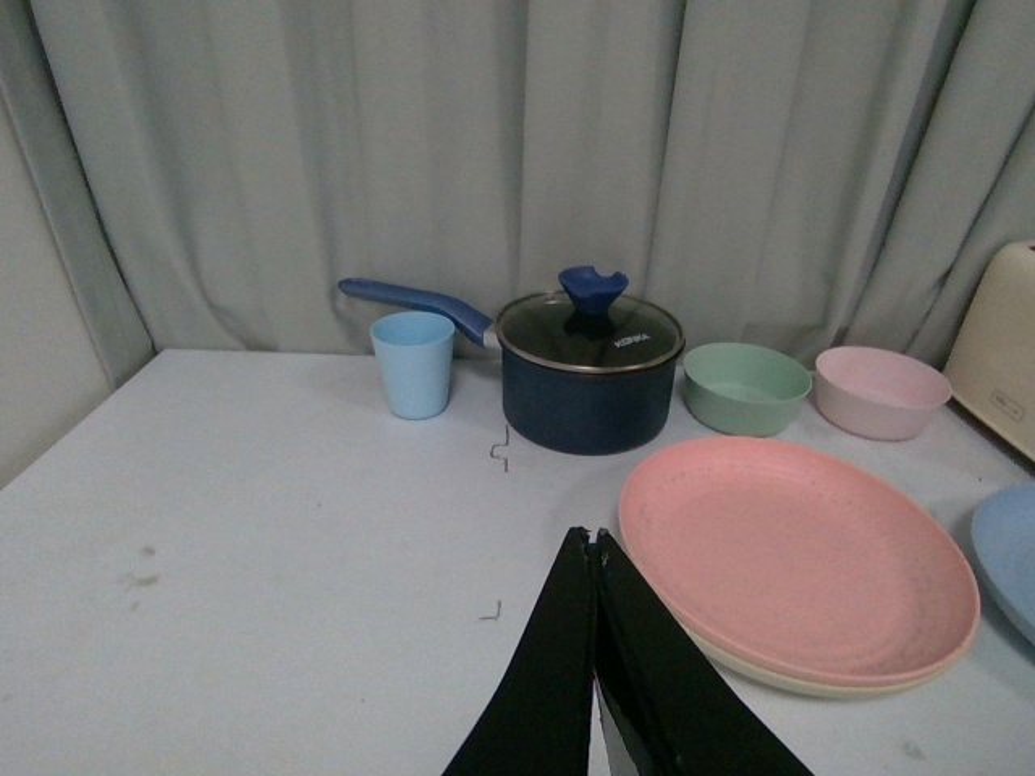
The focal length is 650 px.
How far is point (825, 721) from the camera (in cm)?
35.0
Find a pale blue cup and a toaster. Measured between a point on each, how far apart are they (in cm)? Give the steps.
Pale blue cup: at (414, 338), depth ≈ 61.8 cm
Toaster: at (990, 367), depth ≈ 59.8 cm
Difference across the image ≈ 54.1 cm
Depth difference = 61.8 − 59.8 = 2.0 cm
Straight-line distance = √(difference across the image² + depth difference²) = √(54.1² + 2.0²) = 54.1 cm
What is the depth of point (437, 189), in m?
0.589
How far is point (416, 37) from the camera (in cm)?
51.6
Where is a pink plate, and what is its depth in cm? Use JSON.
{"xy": [802, 569], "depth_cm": 44.0}
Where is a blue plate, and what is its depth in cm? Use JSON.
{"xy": [1005, 518], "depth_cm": 47.7}
